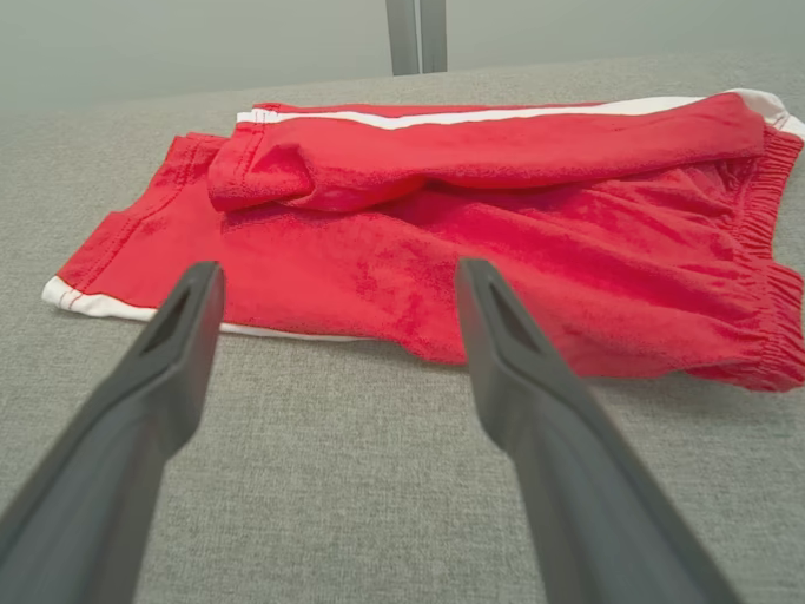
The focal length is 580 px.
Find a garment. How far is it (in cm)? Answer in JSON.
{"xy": [608, 198], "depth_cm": 25.3}
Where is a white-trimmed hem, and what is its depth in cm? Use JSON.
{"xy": [90, 304], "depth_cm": 28.4}
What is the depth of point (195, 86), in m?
0.852
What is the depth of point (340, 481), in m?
0.204
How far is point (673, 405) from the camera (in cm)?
20.3
